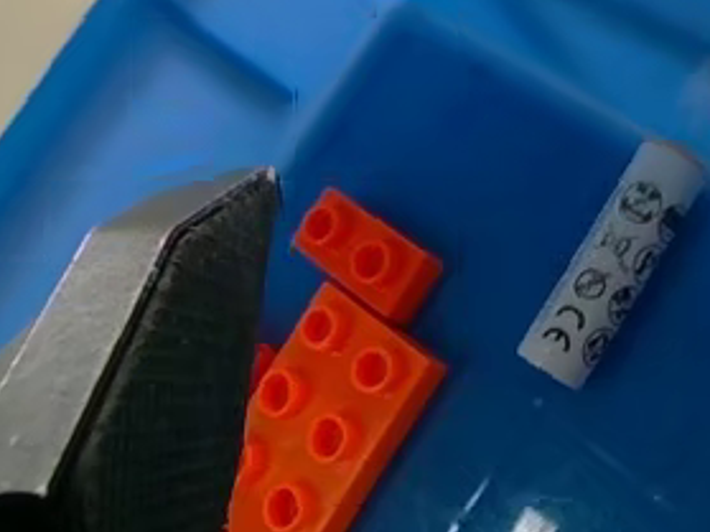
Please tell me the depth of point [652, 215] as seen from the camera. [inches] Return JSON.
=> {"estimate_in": 7.1}
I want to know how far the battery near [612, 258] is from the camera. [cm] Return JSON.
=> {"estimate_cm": 18.2}
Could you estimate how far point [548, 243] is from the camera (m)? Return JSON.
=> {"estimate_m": 0.192}
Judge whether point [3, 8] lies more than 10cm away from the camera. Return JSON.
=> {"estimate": true}
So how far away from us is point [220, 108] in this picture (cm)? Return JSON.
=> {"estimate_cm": 22.2}
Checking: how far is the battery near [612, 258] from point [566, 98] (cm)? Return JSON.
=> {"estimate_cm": 3.6}
